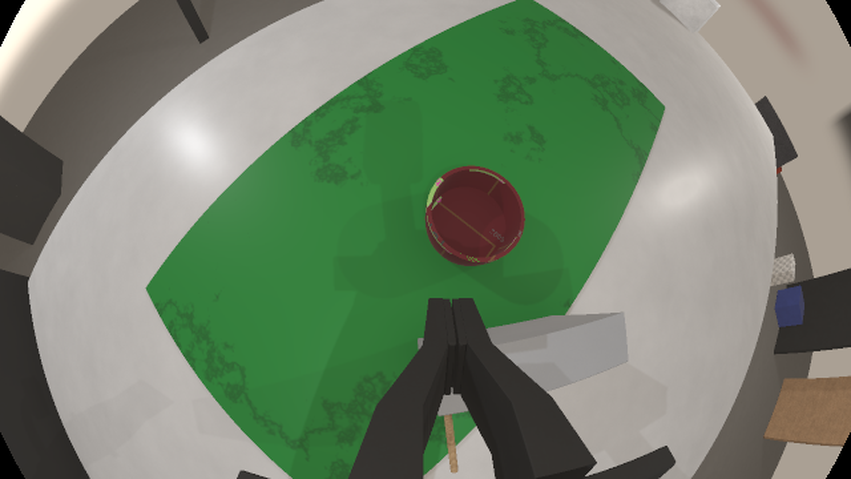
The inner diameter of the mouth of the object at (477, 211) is 6.3 cm.
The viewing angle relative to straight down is 15°.
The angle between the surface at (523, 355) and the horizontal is 0°.
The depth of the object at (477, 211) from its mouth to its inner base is 2.6 cm.
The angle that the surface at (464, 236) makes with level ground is 0°.
